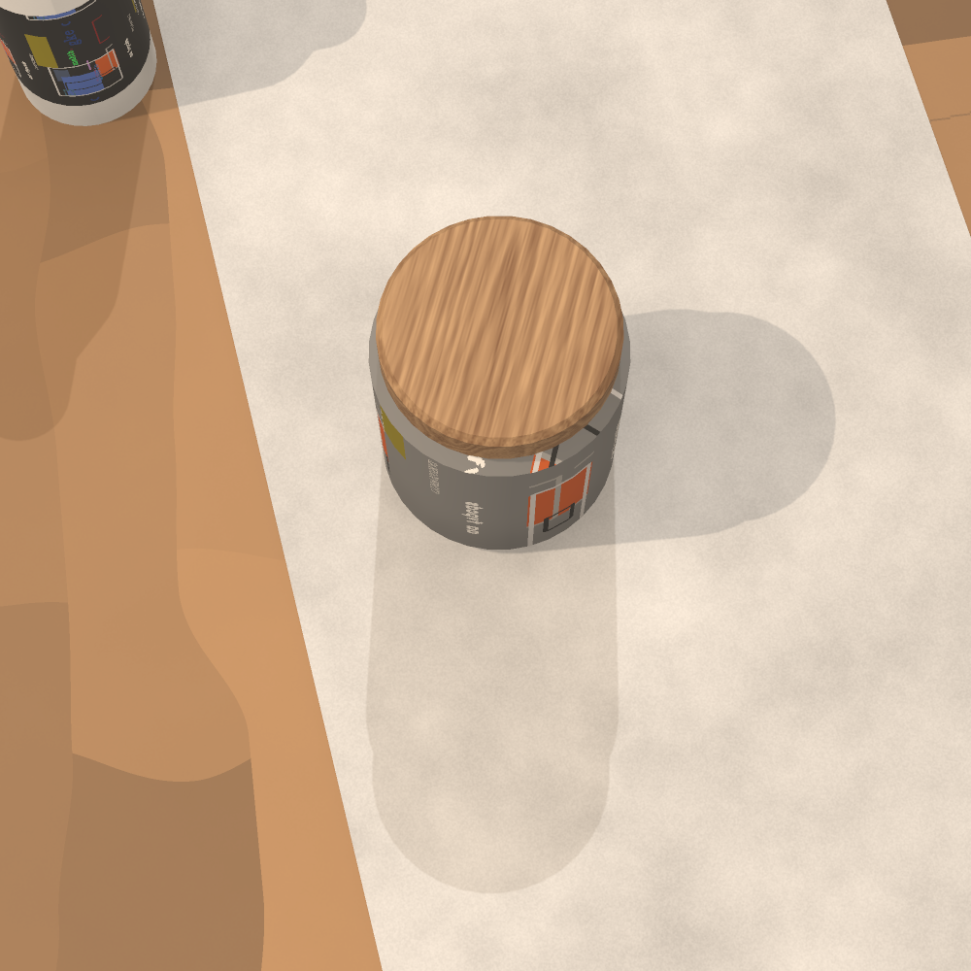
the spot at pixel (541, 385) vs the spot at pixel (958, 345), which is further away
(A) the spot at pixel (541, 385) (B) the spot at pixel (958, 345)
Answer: (B) the spot at pixel (958, 345)
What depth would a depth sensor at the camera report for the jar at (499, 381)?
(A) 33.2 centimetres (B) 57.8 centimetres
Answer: (B) 57.8 centimetres
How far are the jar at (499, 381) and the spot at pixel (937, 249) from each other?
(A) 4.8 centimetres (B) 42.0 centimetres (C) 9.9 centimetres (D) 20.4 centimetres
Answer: (D) 20.4 centimetres
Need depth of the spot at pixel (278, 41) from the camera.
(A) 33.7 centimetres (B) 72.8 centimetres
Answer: (B) 72.8 centimetres
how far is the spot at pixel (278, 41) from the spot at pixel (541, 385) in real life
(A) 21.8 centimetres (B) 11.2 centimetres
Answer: (A) 21.8 centimetres
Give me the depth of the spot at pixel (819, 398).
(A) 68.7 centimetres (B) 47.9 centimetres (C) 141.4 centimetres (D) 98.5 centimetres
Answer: (A) 68.7 centimetres
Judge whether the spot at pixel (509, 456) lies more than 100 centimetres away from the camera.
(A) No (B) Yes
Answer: (A) No
